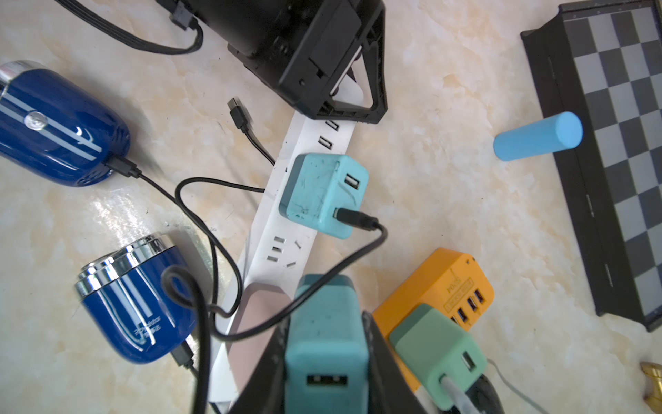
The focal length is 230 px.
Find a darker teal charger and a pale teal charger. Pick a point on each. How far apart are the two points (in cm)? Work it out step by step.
Darker teal charger: at (326, 339), depth ≈ 7.0 cm
Pale teal charger: at (319, 193), depth ≈ 13.5 cm
Difference in the image plane ≈ 4.3 cm
Depth difference = 13.5 - 7.0 = 6.5 cm
Distance = √(difference in the image plane² + depth difference²) = √(4.3² + 6.5²) = 7.8 cm
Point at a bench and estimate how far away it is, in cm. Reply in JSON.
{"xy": [430, 178], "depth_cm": 23.2}
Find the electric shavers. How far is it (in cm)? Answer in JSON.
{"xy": [136, 304], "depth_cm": 14.0}
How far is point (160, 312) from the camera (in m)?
0.144
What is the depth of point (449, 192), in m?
0.236
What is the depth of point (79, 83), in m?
0.169
